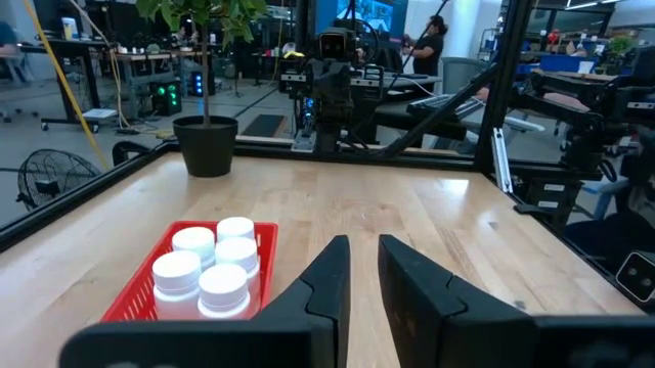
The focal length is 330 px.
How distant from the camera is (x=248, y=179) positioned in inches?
25.44

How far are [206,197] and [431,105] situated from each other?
0.69 metres

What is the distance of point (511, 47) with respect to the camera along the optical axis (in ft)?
2.19

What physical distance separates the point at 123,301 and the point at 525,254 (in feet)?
1.51

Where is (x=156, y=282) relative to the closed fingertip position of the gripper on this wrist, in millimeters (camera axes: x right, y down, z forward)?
(-145, 54, 145)

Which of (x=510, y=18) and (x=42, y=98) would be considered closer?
(x=510, y=18)

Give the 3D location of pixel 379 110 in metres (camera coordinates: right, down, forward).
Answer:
(0.161, -0.254, 1.093)

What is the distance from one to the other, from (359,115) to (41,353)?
932mm

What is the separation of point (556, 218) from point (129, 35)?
4193 millimetres

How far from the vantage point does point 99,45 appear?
3326 mm

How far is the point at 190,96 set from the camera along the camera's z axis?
4738 mm

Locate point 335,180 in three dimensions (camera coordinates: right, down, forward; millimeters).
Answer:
(10, -15, 667)

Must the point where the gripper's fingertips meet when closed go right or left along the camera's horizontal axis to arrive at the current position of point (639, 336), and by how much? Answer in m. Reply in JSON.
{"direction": "right", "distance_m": 0.023}

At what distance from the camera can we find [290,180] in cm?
65.3

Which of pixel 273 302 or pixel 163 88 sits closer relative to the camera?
pixel 273 302

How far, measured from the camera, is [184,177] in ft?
2.07

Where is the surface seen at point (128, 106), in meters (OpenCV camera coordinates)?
(-2.338, -0.941, 3.807)

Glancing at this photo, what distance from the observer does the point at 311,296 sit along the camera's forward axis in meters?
0.07

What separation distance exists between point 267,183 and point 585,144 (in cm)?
69.4

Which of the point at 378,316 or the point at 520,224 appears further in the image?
the point at 520,224

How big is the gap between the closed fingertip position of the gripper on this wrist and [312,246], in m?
0.33

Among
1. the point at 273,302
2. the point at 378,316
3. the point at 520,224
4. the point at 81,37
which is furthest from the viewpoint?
the point at 81,37

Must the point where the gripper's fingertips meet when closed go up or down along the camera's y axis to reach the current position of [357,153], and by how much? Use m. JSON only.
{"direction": "up", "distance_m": 0.099}

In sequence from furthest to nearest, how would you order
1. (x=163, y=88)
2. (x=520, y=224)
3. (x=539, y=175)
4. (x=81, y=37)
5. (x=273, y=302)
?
1. (x=163, y=88)
2. (x=81, y=37)
3. (x=539, y=175)
4. (x=520, y=224)
5. (x=273, y=302)

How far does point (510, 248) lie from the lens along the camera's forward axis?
453 mm

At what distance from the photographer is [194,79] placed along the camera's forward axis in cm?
464.0

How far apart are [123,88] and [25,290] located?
416.3 cm
